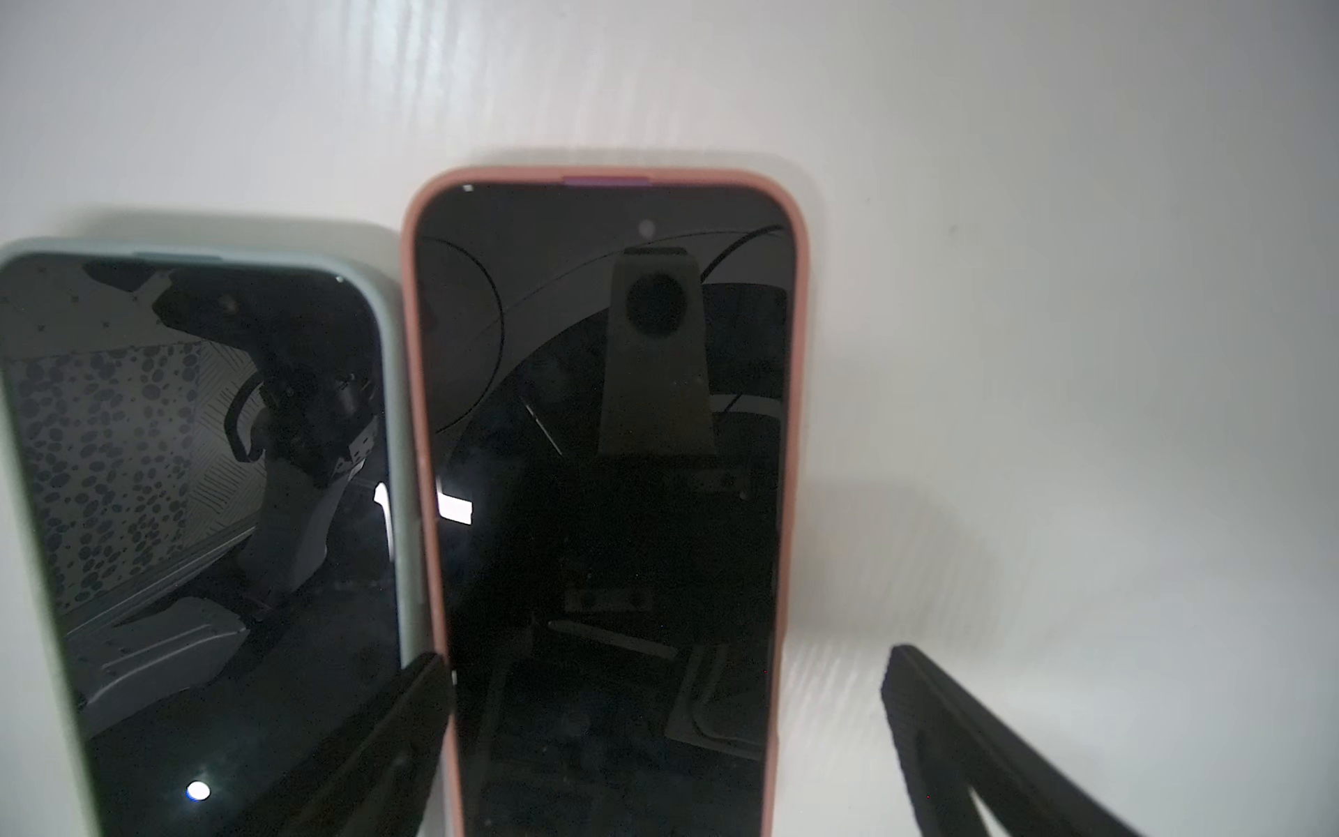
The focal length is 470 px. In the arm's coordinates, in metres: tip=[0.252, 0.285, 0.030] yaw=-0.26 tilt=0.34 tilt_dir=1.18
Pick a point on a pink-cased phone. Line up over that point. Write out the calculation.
Pink-cased phone: pixel (608, 471)
Going straight down, the gripper lands at: (664, 651)
Error right in the image: about -0.012 m
Error up in the image: about 0.038 m
Image right, in the arm's axes = (cos(yaw), sin(yaw)) = (cos(-0.26), sin(-0.26)) = (0.966, -0.257)
Image up, in the arm's axes = (-sin(yaw), cos(yaw)) = (0.257, 0.966)
Move = error right * image right + error up * image up = -0.012 * (0.966, -0.257) + 0.038 * (0.257, 0.966) = (-0.002, 0.040) m
Target = tip + move = (0.252, 0.285) + (-0.002, 0.040) = (0.250, 0.325) m
Distance to move = sqrt((-0.002)^2 + 0.040^2) = 0.040 m
Lined up to begin with (within 0.02 m)? 0.040 >= 0.02, so no
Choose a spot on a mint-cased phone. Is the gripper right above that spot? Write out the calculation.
Mint-cased phone: pixel (197, 506)
Going straight down, the gripper lands at: (664, 651)
Error right in the image: about -0.093 m
Error up in the image: about 0.032 m
Image right, in the arm's axes = (cos(yaw), sin(yaw)) = (cos(-0.26), sin(-0.26)) = (0.966, -0.257)
Image up, in the arm's axes = (-sin(yaw), cos(yaw)) = (0.257, 0.966)
Move = error right * image right + error up * image up = -0.093 * (0.966, -0.257) + 0.032 * (0.257, 0.966) = (-0.082, 0.055) m
Target = tip + move = (0.252, 0.285) + (-0.082, 0.055) = (0.170, 0.340) m
Distance to move = sqrt((-0.082)^2 + 0.055^2) = 0.099 m
Lined up (within 0.02 m)? 0.099 >= 0.02, so no
